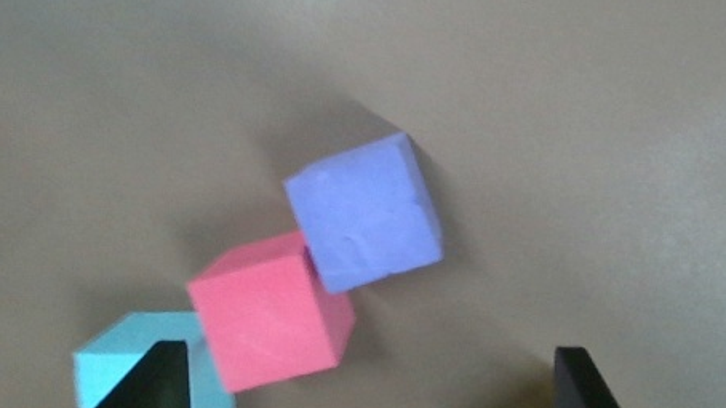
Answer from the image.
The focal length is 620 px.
[request] Picture this frame reflected across its horizontal center line. On which side of the light blue block at (x=115, y=349), right or left, does the pink-red block at (x=275, y=328) land?
[reply] right
[request] Tracing a straight line with your finger from the light blue block at (x=115, y=349) toward the pink-red block at (x=275, y=328), do you move right or left?
[reply] right
